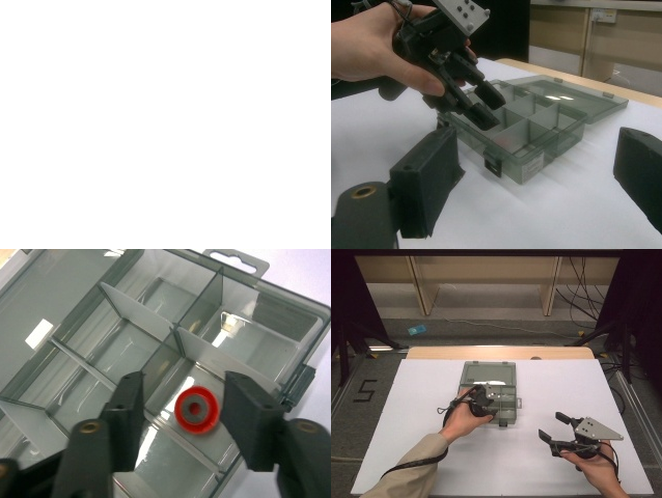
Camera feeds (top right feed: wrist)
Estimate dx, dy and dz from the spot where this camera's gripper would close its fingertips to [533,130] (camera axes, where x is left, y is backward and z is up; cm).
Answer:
(-3.0, -18.0, -0.1)

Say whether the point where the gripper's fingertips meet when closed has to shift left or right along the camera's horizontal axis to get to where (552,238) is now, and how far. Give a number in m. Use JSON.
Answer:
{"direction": "right", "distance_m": 0.032}

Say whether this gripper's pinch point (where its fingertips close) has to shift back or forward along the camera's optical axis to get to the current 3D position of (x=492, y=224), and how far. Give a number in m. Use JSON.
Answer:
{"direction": "forward", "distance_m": 0.104}

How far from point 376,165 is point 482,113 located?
15.5 centimetres

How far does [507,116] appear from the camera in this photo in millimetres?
323

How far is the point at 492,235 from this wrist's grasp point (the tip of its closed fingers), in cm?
13.6

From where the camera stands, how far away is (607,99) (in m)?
0.400

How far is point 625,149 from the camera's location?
3.43 inches

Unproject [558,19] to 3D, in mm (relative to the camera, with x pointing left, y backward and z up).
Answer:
(-500, -1754, 839)

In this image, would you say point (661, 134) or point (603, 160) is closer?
point (603, 160)

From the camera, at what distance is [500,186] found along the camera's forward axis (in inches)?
10.03

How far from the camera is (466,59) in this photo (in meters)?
0.276

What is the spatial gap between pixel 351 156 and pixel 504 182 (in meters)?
0.214

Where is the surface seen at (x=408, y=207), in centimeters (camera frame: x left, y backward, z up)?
(2.6, -7.0, -2.5)

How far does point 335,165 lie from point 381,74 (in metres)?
0.163

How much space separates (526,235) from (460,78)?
190 millimetres

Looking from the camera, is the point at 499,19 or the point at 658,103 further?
the point at 499,19

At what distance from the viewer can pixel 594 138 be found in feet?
1.036

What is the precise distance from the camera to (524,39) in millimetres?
1426

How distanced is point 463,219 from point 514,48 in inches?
51.60

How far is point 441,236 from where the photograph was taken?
21.1 cm

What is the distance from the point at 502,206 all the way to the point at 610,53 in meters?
1.706

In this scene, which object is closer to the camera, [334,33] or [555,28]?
[334,33]

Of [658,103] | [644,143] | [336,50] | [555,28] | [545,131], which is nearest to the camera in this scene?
[644,143]

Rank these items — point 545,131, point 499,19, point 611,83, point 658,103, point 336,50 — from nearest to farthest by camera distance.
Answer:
point 336,50, point 545,131, point 658,103, point 499,19, point 611,83

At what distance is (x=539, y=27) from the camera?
192.5cm

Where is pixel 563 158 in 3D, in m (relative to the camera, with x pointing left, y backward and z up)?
(-0.087, -0.286, -0.044)
